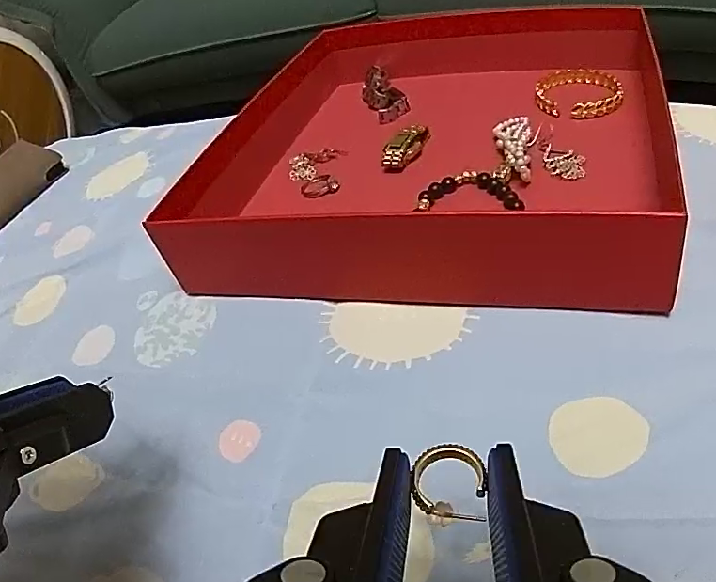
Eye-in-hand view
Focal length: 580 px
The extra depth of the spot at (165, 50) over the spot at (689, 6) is forty centimetres.
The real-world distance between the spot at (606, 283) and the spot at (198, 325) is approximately nineteen centimetres.
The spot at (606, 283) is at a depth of twenty centimetres.
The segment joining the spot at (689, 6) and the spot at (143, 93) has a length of one hundred six centimetres.
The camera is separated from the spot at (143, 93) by one hundred sixteen centimetres.
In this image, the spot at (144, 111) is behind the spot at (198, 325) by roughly ninety-eight centimetres.
